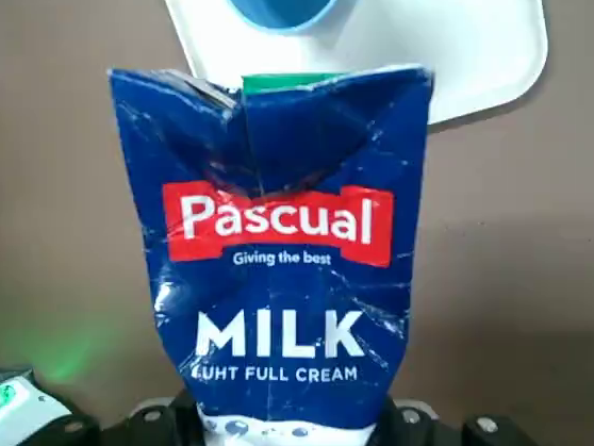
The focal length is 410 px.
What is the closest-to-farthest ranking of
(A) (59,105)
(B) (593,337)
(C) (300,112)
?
(C) (300,112) → (B) (593,337) → (A) (59,105)

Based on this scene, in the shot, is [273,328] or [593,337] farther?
[593,337]

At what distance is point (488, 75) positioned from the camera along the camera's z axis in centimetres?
29.8

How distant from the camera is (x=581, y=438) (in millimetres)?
374

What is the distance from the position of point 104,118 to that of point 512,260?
0.402m

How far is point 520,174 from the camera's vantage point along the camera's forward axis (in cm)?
31.8

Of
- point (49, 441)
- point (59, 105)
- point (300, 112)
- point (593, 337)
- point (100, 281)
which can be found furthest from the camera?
point (100, 281)

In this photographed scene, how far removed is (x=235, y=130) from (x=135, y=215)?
40.0cm

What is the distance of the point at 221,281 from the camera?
3.31 inches

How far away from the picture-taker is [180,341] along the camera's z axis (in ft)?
0.292

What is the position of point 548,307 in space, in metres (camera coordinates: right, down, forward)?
(0.218, 0.073, 0.345)

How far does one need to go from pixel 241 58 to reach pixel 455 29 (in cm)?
17.0

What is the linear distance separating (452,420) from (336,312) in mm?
402

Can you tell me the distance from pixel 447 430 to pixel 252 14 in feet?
0.797

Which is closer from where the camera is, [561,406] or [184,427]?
[184,427]

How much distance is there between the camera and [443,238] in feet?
1.158

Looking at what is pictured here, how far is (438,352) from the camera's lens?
0.389 m

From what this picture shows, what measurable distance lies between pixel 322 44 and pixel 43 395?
57.7cm

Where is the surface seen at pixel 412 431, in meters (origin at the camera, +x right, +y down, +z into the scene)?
(0.028, 0.051, 0.098)

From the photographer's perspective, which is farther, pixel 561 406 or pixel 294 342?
pixel 561 406

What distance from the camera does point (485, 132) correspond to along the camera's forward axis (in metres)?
0.316

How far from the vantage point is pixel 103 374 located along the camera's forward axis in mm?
538

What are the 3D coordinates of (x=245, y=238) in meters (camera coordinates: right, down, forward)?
(-0.010, 0.003, 0.081)
